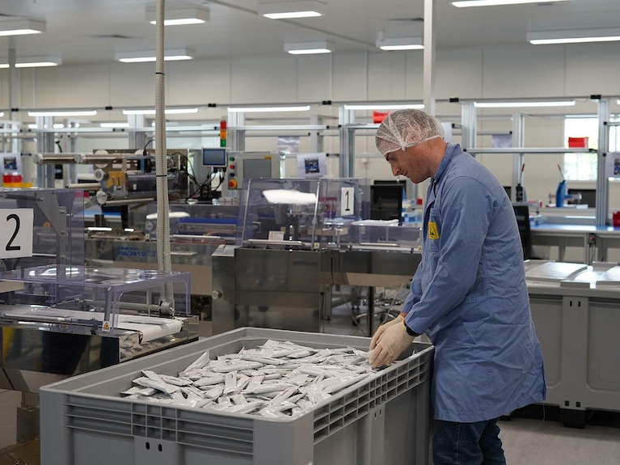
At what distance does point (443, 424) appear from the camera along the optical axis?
2.30 m

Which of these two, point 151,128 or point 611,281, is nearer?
point 611,281

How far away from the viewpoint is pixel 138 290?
261 centimetres

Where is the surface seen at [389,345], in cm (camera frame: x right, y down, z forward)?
(22, 31, 223)

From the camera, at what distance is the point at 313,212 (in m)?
5.24

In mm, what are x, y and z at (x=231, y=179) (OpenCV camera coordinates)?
(-640, -429, 6538)

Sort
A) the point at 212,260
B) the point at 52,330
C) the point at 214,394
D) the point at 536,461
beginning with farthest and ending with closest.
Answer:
the point at 212,260 → the point at 536,461 → the point at 52,330 → the point at 214,394

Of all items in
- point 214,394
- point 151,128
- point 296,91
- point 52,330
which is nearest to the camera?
point 214,394

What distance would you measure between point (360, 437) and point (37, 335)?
1.05 m

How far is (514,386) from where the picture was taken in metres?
2.31

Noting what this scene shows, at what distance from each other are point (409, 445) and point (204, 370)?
633 millimetres

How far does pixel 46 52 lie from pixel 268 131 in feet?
11.3

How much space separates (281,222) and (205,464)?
3639 mm

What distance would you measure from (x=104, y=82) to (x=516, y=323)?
38.1ft

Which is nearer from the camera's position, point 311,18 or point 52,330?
point 52,330

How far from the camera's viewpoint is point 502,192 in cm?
233

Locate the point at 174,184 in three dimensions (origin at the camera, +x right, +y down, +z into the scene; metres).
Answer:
(-1.04, -0.36, 6.13)

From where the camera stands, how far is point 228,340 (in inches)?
103

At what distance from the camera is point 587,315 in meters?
4.15

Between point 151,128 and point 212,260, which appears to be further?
point 151,128

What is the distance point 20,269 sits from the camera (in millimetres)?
2822

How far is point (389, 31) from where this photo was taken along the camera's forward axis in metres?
9.56

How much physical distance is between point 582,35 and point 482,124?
7.18 ft
